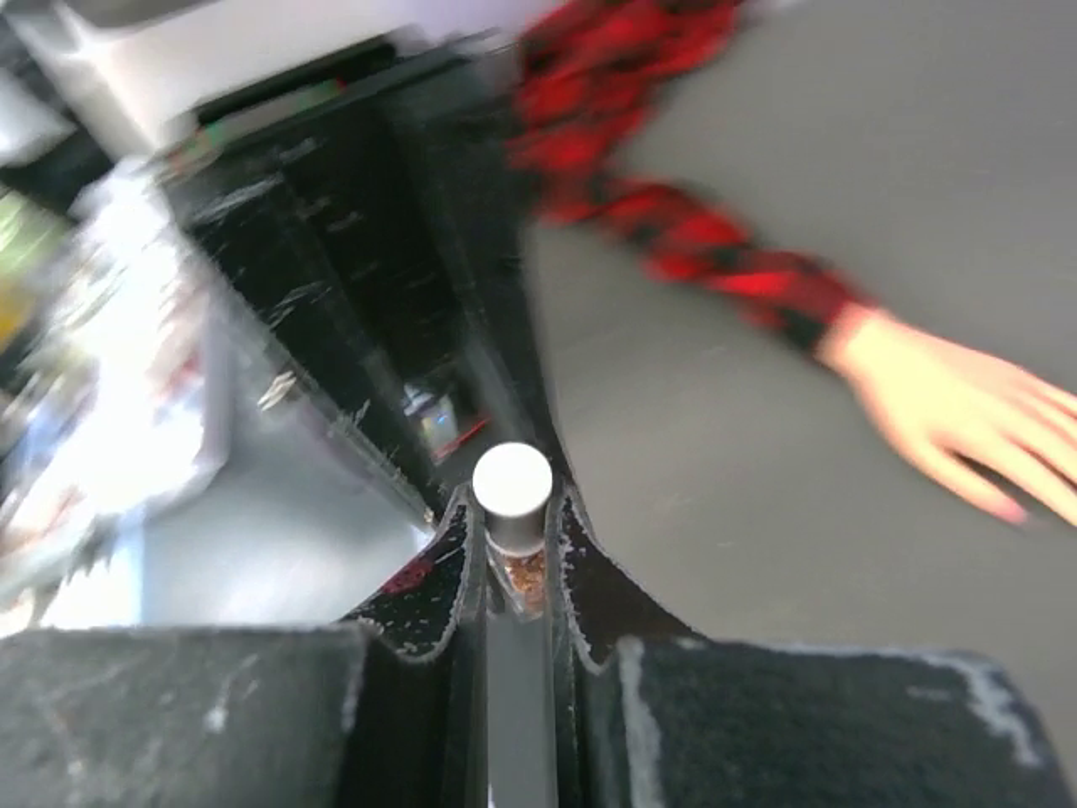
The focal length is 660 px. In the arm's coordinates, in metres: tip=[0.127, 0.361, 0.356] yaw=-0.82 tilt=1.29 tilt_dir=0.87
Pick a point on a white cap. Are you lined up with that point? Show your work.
White cap: at (514, 475)
Going straight down, the gripper lands at: (521, 499)
Error right in the image ≈ 0.008 m
Error up in the image ≈ -0.002 m
Image right, in the arm's axes = (cos(yaw), sin(yaw)) = (cos(-0.82), sin(-0.82)) = (0.682, -0.731)
Image up, in the arm's axes = (-sin(yaw), cos(yaw)) = (0.731, 0.682)
Move = error right · image right + error up · image up = 0.008 · (0.682, -0.731) + (-0.002) · (0.731, 0.682) = (0.004, -0.007) m
Target = tip + move = (0.127, 0.361) + (0.004, -0.007) = (0.131, 0.354) m
Distance to move = √(0.004² + (-0.007)²) = 0.008 m
Lined up (within 0.02 m)? 0.008 < 0.02, so yes
